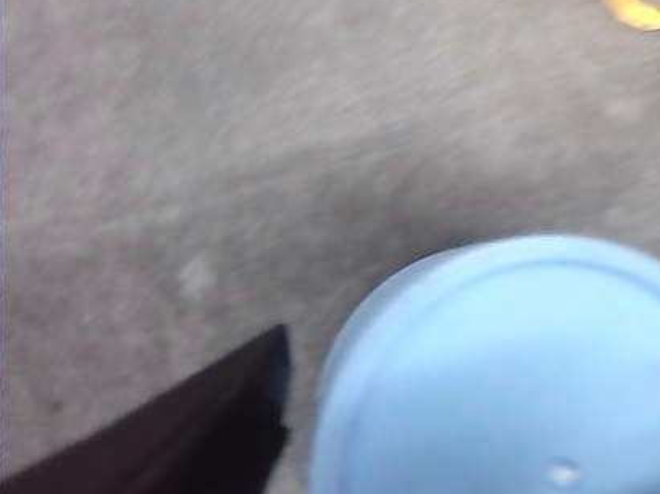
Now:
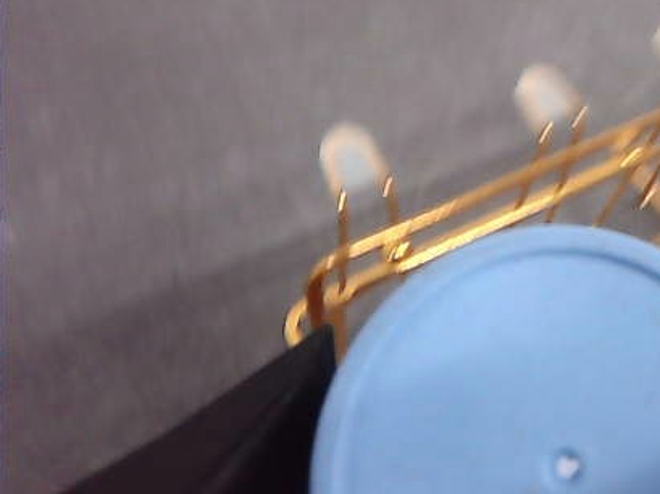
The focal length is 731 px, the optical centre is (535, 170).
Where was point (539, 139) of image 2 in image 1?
out of view
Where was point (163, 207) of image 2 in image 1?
out of view
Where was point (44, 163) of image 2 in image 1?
out of view
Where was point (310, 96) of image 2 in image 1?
out of view
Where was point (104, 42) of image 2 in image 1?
out of view
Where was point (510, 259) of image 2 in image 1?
moved
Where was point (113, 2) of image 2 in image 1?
out of view
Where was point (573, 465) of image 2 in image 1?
moved
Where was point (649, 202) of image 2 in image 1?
out of view
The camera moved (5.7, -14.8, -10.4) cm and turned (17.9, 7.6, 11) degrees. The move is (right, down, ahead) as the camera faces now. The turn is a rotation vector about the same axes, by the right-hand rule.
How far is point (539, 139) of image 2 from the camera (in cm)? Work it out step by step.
In image 1: out of view, so can't triangulate
Estimated depth ≈ 46.9 cm
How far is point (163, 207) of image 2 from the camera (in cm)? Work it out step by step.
In image 1: out of view, so can't triangulate
Estimated depth ≈ 40.8 cm
